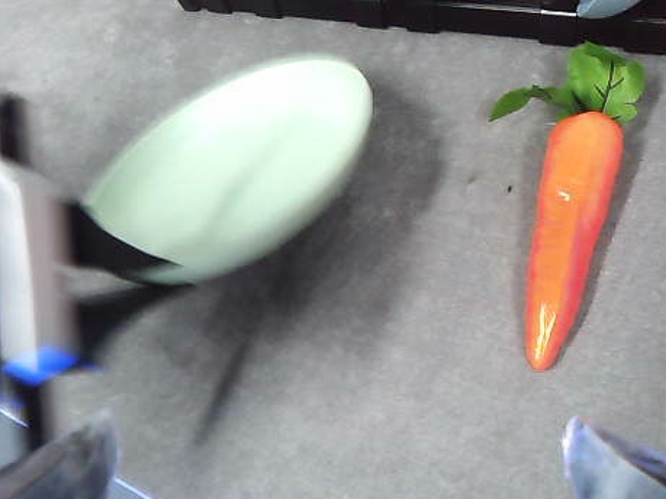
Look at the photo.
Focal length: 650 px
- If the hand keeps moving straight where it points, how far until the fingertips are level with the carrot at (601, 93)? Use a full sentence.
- The approach-axis offset between the TCP and the carrot at (601, 93) is 26.0 cm.
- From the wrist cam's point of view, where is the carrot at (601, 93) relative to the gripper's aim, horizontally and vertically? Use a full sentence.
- The alignment correction needed for the carrot at (601, 93) in the gripper's own frame is 13.9 cm to the right and 5.3 cm up.
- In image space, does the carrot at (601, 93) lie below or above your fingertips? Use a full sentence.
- In the picture, the carrot at (601, 93) is above the fingertips.
